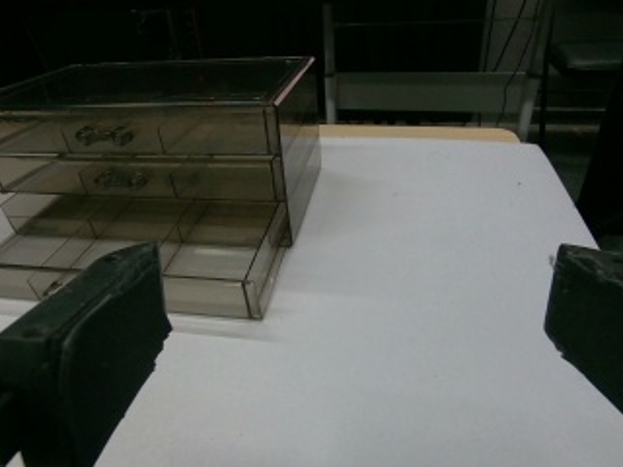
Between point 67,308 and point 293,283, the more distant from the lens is point 293,283.
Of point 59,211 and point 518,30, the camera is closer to point 59,211.
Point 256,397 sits 0.203m from the camera.
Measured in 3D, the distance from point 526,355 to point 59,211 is 0.330m.
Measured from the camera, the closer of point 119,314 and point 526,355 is point 119,314.
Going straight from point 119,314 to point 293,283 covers 0.203m.
